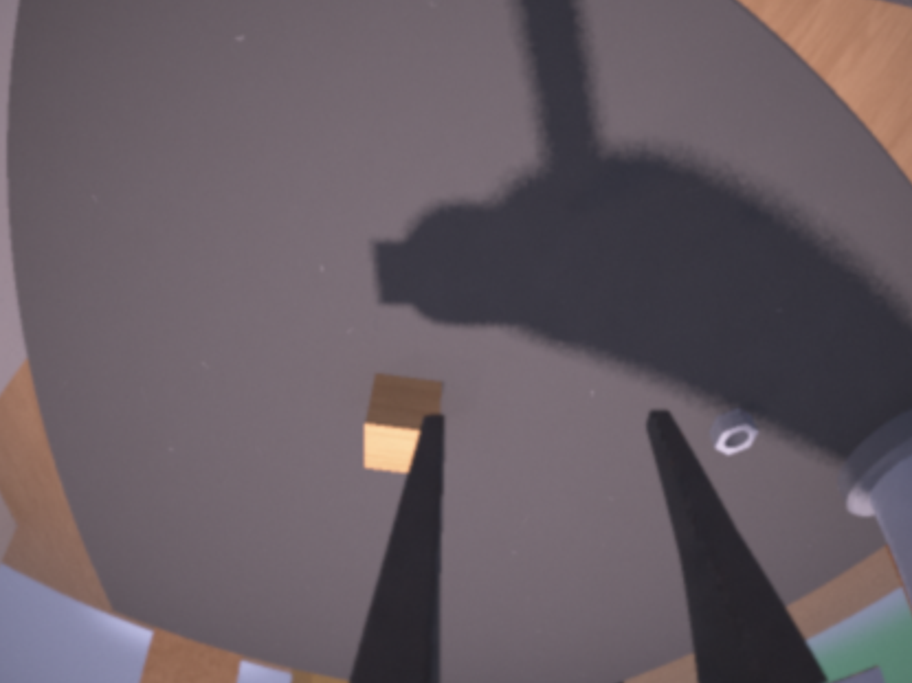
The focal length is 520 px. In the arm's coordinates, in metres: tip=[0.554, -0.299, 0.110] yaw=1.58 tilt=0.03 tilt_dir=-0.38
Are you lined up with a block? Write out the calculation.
Block: pixel (396, 418)
Spot straight below the gripper: (529, 279)
Offset right in the image ≈ -0.047 m
Offset up in the image ≈ -0.046 m
Image right, in the arm's axes = (cos(yaw), sin(yaw)) = (cos(1.58), sin(1.58)) = (-0.009, 1.000)
Image up, in the arm's axes = (-sin(yaw), cos(yaw)) = (-1.000, -0.009)
Move = offset right × image right + offset up × image up = -0.047 × (-0.009, 1.000) + (-0.046) × (-1.000, -0.009) = (0.046, -0.047) m
New position = tip + move = (0.554, -0.299) + (0.046, -0.047) = (0.600, -0.346) m
Length of the move = √(0.046² + (-0.047)²) = 0.066 m
Lined up (within 0.02 m)? 0.066 ≥ 0.02, so no
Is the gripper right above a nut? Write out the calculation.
Nut: pixel (730, 424)
Spot straight below the gripper: (529, 279)
Offset right in the image ≈ 0.096 m
Offset up in the image ≈ -0.071 m
Image right, in the arm's axes = (cos(yaw), sin(yaw)) = (cos(1.58), sin(1.58)) = (-0.009, 1.000)
Image up, in the arm's axes = (-sin(yaw), cos(yaw)) = (-1.000, -0.009)
Move = offset right × image right + offset up × image up = 0.096 × (-0.009, 1.000) + (-0.071) × (-1.000, -0.009) = (0.070, 0.097) m
New position = tip + move = (0.554, -0.299) + (0.070, 0.097) = (0.624, -0.202) m
Length of the move = √(0.070² + 0.097²) = 0.120 m
Lined up (within 0.02 m)? 0.120 ≥ 0.02, so no
